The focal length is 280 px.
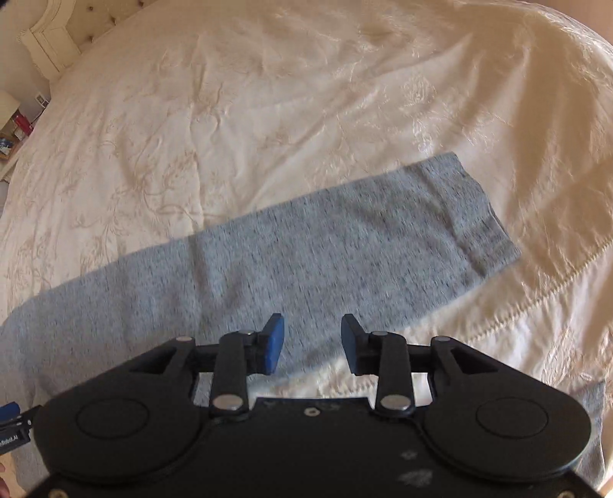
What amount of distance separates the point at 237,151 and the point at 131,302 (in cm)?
18.9

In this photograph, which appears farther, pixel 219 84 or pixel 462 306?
pixel 219 84

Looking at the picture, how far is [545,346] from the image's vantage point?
171 millimetres

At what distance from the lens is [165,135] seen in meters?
0.33

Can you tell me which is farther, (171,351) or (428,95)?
(428,95)

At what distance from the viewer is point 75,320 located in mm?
223

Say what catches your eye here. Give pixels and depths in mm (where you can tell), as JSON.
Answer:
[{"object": "tufted headboard", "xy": [50, 41]}, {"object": "bedspread", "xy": [267, 95], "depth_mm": 316}]

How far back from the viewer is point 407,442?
0.04 m

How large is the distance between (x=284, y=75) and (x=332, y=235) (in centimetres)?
25.7

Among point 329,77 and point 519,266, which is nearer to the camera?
point 519,266

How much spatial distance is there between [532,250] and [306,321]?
209 mm

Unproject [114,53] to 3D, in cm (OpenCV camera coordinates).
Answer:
(-71.8, -70.9, 63.5)

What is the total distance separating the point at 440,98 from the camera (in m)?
0.28

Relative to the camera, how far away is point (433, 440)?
42mm

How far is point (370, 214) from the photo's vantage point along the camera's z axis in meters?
0.22

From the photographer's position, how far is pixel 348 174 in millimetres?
254

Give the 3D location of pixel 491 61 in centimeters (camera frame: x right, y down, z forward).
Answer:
(25.8, -27.2, 27.8)

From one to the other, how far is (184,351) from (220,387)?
0.03 m
